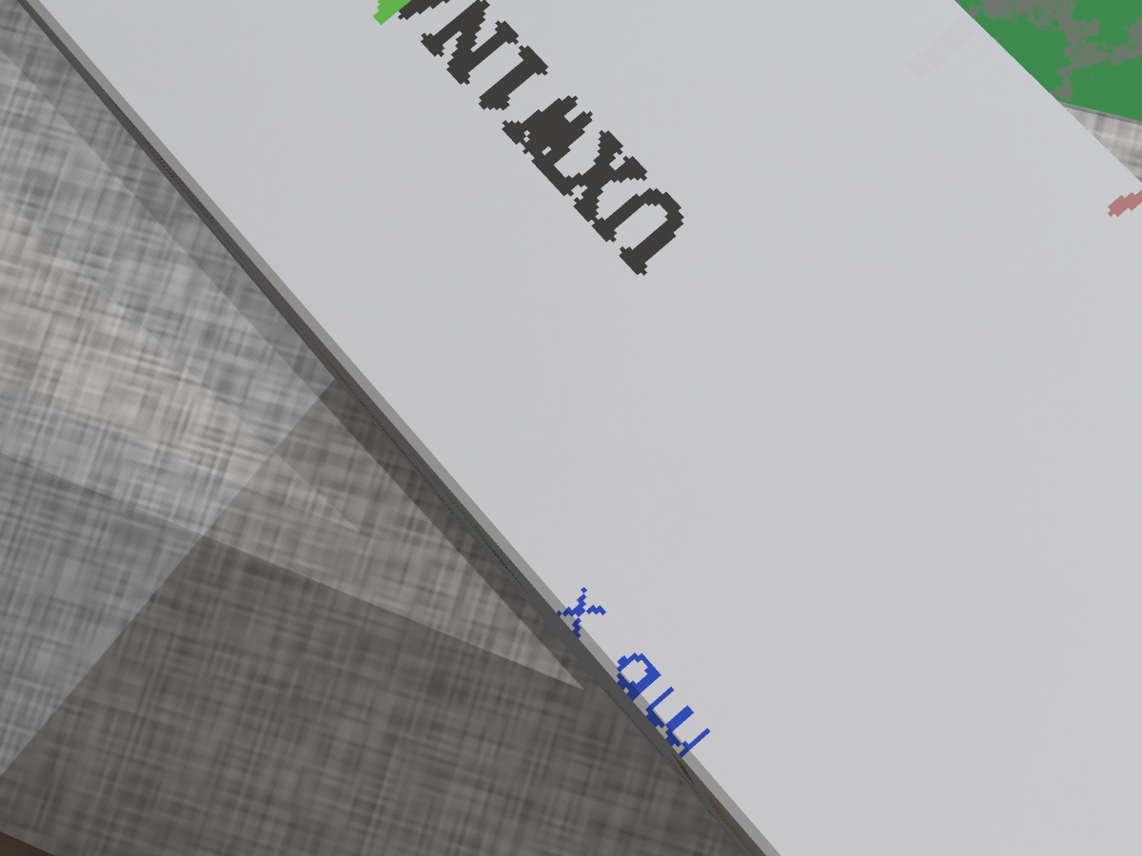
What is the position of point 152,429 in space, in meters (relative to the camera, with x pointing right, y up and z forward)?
(-0.099, 0.000, 0.446)

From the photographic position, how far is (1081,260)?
0.146 meters

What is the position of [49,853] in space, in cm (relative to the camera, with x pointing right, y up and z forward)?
(-11.8, -9.6, 42.5)

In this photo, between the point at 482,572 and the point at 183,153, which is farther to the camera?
the point at 482,572

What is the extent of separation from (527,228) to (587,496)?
0.88 inches

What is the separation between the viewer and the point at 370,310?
0.492ft

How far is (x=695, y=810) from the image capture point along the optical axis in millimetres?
416

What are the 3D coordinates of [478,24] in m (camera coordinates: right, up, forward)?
(-0.008, 0.033, 0.155)

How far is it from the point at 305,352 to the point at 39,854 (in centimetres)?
12.8

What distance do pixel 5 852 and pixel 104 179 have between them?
163 mm

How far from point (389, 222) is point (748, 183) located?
0.095ft

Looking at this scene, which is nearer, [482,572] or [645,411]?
[645,411]

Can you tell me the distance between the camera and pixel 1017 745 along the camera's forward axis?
138mm

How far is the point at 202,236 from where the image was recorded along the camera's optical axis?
456 mm

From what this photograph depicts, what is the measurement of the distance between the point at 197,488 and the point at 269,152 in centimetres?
29.7

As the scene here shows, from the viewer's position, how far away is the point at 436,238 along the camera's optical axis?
15.1 cm

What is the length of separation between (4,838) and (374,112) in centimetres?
31.1

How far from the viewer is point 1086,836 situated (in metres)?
0.136

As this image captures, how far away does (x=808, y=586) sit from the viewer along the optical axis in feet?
0.466

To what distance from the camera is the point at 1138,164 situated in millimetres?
440
